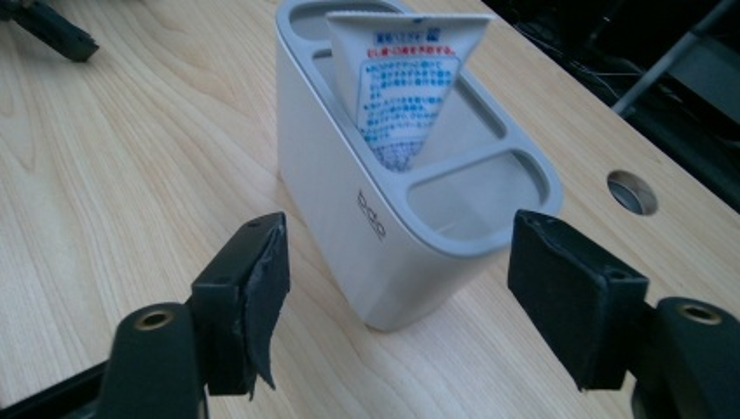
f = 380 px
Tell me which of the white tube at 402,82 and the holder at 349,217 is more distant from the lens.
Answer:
The holder sits farther back.
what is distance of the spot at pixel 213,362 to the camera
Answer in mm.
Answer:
Roughly 67 mm from the viewpoint.
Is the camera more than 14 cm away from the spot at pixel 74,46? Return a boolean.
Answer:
True
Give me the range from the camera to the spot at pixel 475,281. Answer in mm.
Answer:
252 mm or so.
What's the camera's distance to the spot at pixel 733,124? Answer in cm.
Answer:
Roughly 161.2 cm.
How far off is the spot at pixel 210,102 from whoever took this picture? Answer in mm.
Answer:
Approximately 286 mm.
